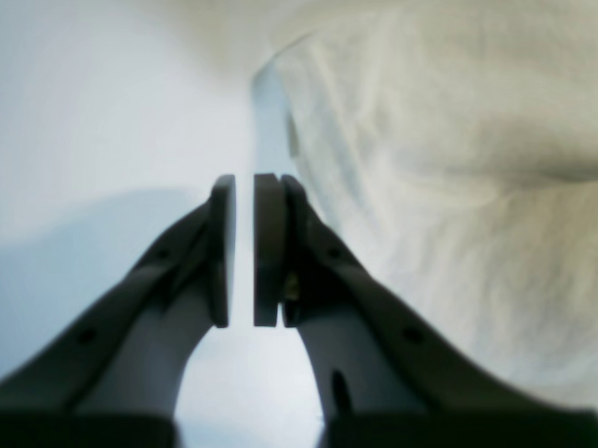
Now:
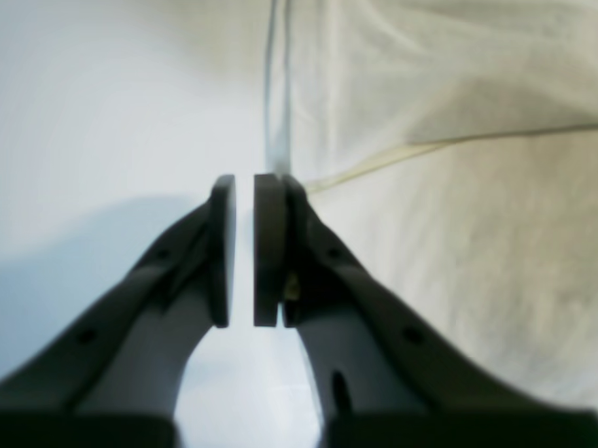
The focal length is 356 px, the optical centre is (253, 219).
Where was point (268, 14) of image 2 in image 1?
out of view
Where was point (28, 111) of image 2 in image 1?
[79, 26]
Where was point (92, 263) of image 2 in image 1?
[139, 198]
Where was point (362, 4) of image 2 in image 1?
out of view
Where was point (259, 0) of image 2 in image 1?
out of view
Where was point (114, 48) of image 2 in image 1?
out of view
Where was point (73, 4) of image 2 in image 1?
out of view
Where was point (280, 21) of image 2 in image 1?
out of view
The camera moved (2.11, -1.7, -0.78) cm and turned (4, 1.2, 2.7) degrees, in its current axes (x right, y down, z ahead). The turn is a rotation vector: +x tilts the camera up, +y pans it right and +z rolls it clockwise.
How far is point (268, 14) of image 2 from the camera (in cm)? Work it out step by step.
In image 1: out of view, so can't triangulate
Depth ~ 13.7 cm
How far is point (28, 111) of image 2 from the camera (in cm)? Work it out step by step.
In image 1: (79, 26)
Lens distortion: small
With the camera's turn undone = (79, 26) rotated by (-4, -1.2, -2.7) degrees = (68, 63)
Shift in y = 63 - 111 = -48 px
Pixels from centre = 63 - 219 = -156 px
Depth = (focal length * move down - pixels from centre * move ahead) / shift = (356 * (-1.7) - (-156) * (-0.78)) / (-48) = (-605.2 - 121.68) / (-48) = -726.88 / (-48) = 15.1 cm
